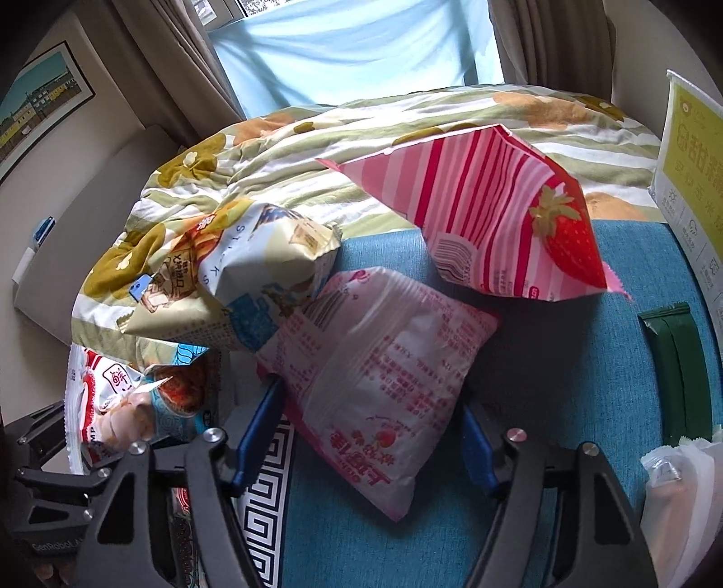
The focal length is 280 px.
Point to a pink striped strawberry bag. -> column 497, row 217
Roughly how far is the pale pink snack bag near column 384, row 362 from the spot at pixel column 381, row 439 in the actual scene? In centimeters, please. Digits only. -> 2.7
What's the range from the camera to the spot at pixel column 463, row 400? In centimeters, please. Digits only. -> 9.3
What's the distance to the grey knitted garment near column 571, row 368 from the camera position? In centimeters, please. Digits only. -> Not found.
